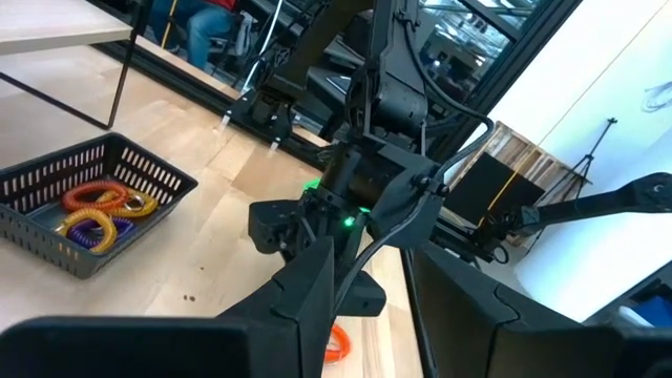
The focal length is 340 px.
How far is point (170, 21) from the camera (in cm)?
213.0
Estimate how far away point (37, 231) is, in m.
0.291
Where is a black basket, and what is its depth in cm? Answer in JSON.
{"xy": [108, 158], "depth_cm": 42.8}
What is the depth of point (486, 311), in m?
0.063
